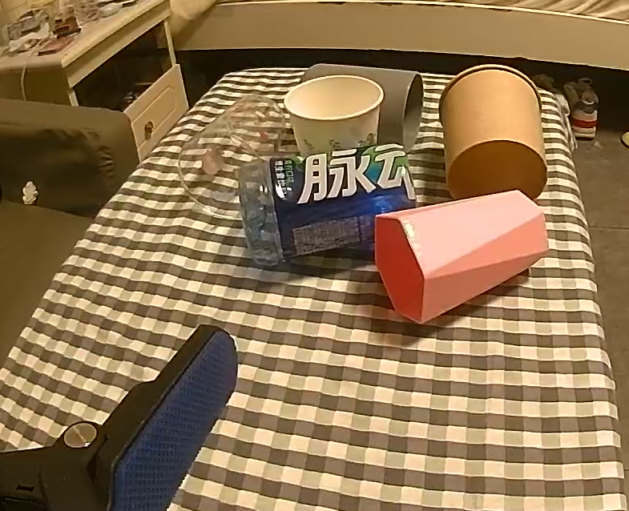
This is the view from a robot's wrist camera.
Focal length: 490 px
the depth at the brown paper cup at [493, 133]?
Its depth is about 0.31 m.

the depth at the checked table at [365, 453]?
Its depth is about 0.25 m.

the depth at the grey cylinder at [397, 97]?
Its depth is about 0.38 m.

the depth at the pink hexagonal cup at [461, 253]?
Its depth is about 0.26 m.

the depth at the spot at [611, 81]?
Its depth is about 1.37 m.

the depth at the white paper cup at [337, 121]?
Its depth is about 0.33 m.

